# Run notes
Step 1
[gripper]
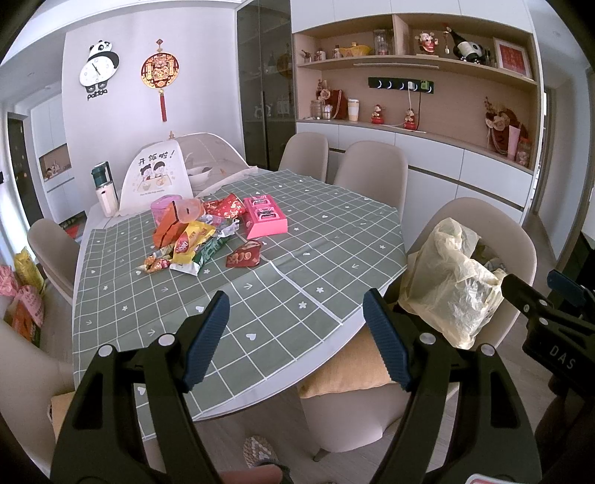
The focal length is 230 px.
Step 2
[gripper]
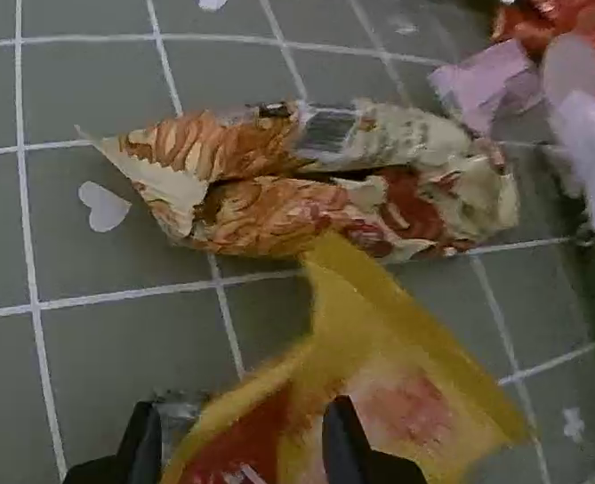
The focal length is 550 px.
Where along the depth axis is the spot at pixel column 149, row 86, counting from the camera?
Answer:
169 mm.
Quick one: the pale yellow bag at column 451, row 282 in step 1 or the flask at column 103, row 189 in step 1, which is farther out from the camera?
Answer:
the flask
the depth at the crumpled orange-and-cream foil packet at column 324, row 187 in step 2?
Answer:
It's about 144 mm away.
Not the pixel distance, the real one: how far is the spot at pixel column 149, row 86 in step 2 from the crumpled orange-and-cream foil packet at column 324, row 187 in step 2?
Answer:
Just about 71 mm.
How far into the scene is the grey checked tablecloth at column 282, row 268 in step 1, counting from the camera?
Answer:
The depth is 448 mm.
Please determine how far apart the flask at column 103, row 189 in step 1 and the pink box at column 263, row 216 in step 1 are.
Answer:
Somewhere around 701 mm.
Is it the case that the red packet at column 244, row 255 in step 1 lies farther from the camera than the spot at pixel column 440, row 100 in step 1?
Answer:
No
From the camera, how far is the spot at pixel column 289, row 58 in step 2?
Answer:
About 203 mm from the camera.
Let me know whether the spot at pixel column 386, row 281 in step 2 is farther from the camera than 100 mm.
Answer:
Yes
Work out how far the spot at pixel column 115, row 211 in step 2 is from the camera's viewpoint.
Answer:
Roughly 144 mm from the viewpoint.
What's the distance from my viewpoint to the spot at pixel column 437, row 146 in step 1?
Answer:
The camera is 968 mm from the spot at pixel column 437, row 146 in step 1.
